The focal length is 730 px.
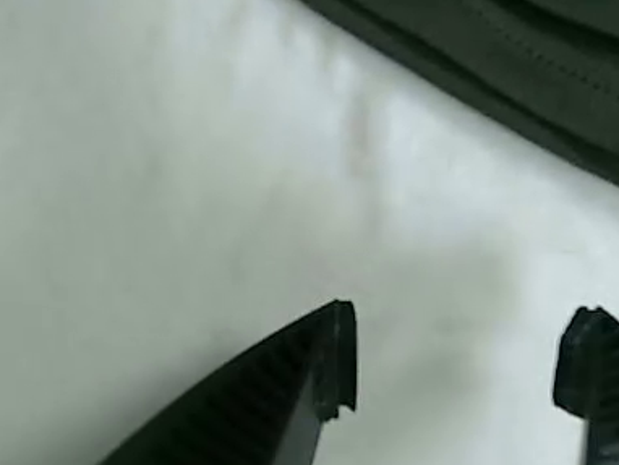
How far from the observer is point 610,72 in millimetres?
143

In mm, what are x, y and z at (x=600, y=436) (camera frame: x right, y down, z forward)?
(38, 27, 94)

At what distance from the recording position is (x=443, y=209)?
0.15 metres

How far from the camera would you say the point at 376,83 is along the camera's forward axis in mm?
157

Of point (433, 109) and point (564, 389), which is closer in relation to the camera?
point (564, 389)

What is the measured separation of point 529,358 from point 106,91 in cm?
10.4

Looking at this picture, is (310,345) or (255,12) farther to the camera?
(255,12)

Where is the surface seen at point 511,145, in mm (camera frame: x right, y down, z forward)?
(44, -19, 154)

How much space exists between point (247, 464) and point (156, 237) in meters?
0.07

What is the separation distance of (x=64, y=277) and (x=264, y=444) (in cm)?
7.2

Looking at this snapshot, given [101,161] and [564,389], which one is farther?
[101,161]

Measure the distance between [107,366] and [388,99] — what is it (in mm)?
79

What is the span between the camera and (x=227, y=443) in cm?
9.8

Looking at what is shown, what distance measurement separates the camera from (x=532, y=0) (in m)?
0.14

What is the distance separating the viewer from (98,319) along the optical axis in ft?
0.49

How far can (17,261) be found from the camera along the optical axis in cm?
15.3

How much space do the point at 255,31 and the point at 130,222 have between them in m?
0.05

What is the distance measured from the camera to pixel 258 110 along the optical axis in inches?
6.16

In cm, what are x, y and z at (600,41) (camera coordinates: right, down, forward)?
(5.9, -3.9, 14.4)

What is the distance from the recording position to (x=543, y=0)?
0.469ft
